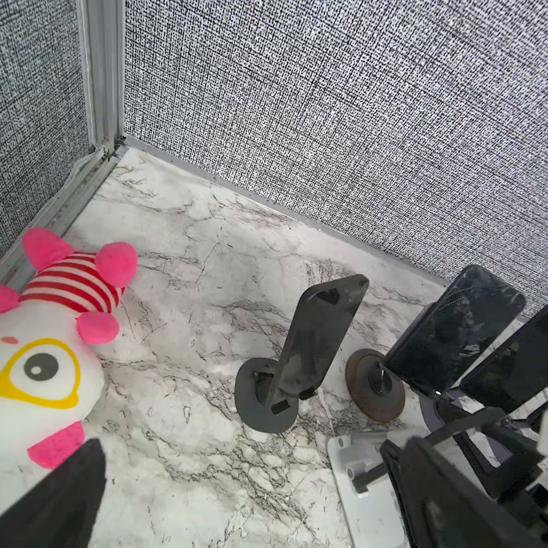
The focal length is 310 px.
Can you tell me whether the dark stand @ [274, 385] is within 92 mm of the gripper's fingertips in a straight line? No
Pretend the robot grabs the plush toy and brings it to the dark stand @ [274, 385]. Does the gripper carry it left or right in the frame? Right
